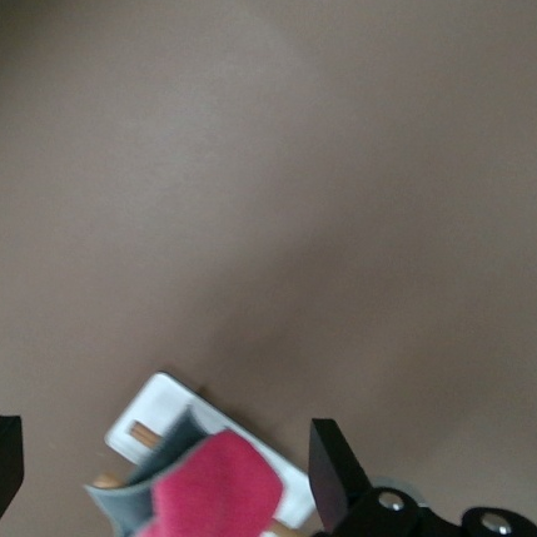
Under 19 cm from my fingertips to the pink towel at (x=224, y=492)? No.
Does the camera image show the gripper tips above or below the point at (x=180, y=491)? Above.
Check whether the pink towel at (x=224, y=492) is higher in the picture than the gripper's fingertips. No.
